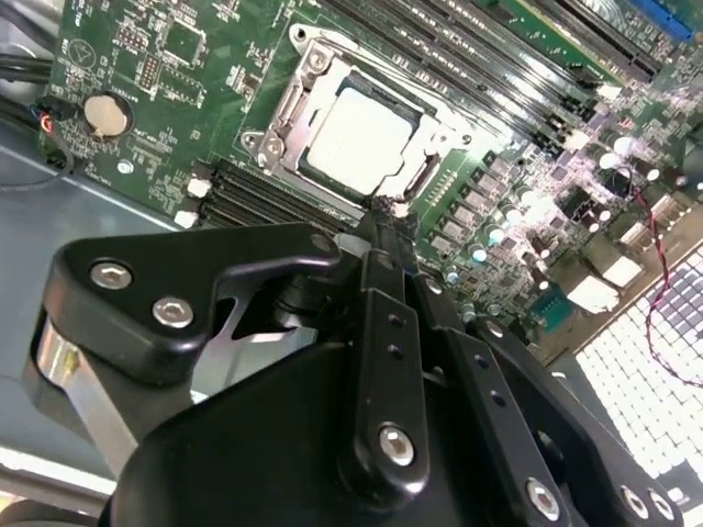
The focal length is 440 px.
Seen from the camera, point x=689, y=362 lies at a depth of 0.188 m.
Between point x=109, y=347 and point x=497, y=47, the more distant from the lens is point x=497, y=47.
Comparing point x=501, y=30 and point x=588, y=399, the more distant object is point x=588, y=399.
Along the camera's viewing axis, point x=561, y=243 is 0.249 m out.
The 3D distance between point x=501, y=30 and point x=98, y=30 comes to 0.181 m.
